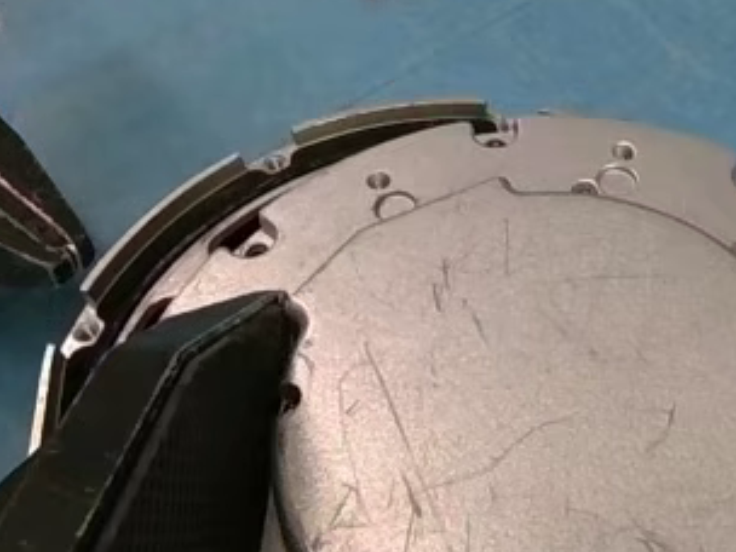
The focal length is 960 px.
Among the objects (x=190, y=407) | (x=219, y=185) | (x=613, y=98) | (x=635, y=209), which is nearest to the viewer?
(x=190, y=407)

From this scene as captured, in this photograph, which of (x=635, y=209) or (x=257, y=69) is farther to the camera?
(x=257, y=69)

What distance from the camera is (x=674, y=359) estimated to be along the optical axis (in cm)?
8.9

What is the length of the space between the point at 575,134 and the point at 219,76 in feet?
0.339

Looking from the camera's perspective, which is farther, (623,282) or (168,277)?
(168,277)

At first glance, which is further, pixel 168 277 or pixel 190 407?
pixel 168 277

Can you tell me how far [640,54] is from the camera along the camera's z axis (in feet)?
0.611

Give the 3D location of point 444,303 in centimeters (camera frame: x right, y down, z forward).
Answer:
(0.8, 0.3, 9.7)

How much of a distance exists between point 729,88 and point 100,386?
0.141 metres

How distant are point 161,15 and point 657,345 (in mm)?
155

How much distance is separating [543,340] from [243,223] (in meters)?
0.043

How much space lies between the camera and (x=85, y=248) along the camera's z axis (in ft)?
0.462

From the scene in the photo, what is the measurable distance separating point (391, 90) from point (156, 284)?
84 mm

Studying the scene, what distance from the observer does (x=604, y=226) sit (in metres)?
0.099

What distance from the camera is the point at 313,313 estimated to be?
100 mm

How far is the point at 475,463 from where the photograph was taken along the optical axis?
0.086 meters

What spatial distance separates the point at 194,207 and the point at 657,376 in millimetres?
65

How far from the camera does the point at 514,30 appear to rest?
0.195 metres

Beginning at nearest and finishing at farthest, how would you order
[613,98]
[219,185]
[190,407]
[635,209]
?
[190,407] < [635,209] < [219,185] < [613,98]

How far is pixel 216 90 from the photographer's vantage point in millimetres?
196

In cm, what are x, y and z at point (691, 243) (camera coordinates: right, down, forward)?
(3.4, -0.3, 9.7)

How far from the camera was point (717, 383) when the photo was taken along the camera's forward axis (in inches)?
3.42

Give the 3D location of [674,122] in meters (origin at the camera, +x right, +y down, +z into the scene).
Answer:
(0.058, -0.029, 0.174)
